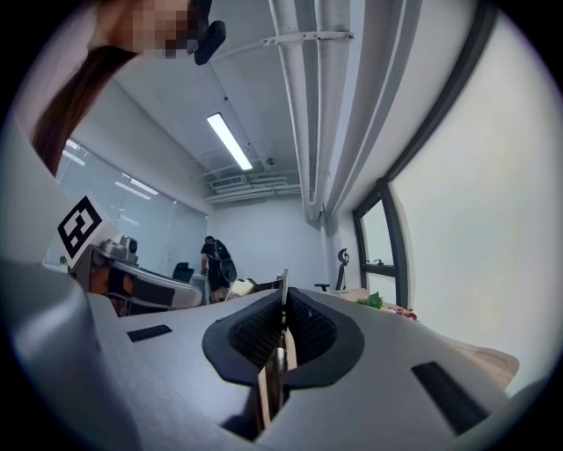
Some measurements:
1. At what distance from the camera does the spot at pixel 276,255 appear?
122.9 in.
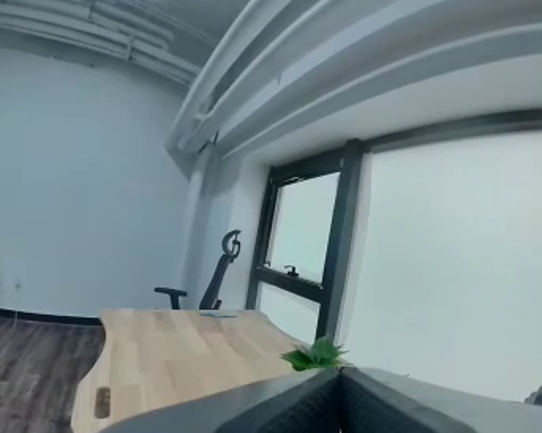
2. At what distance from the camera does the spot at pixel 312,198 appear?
63.8 in.
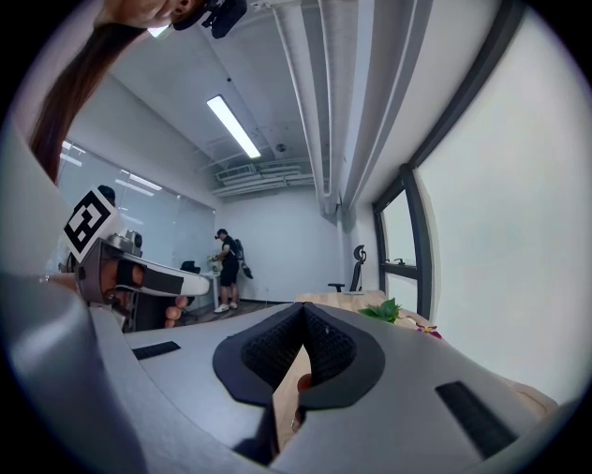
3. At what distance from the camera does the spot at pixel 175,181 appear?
88.7 in.
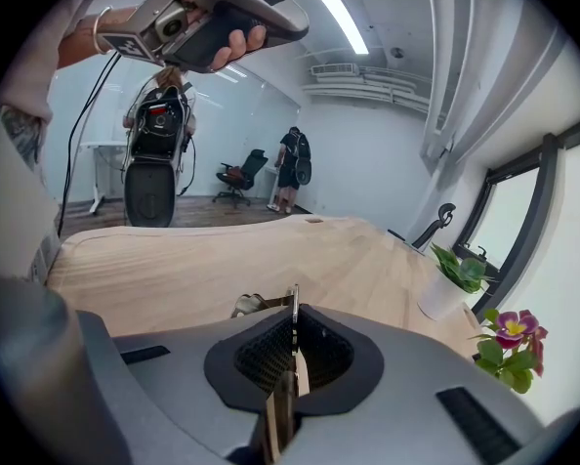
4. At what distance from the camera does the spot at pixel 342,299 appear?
8.8 in.
